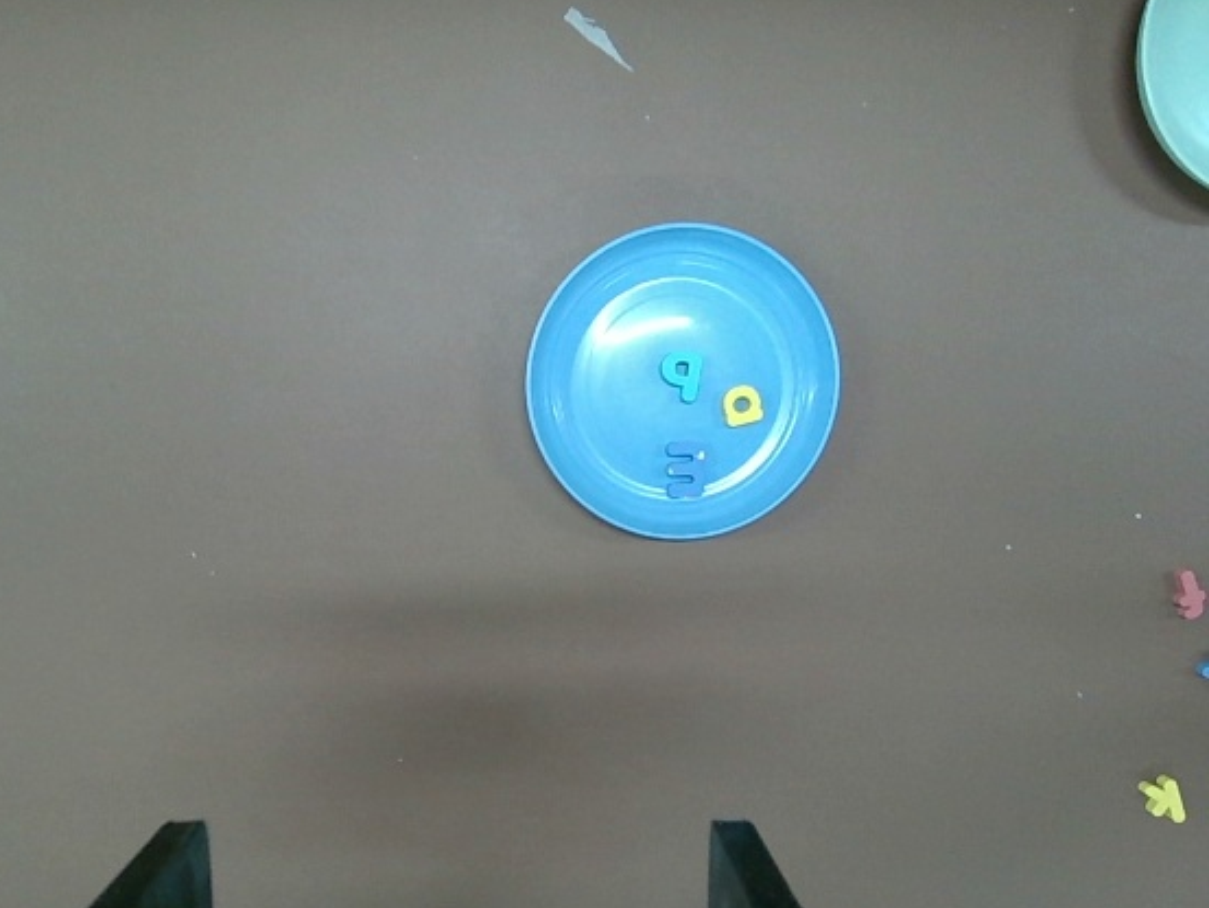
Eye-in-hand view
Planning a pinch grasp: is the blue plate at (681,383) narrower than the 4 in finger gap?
No

